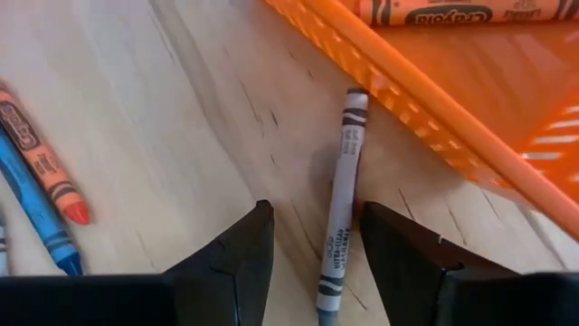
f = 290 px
Euclidean distance to the orange basket @ column 475, row 82 from fingertips:
3 inches.
the blue crayon @ column 39, row 209 distance (gripper tips):
5 inches.
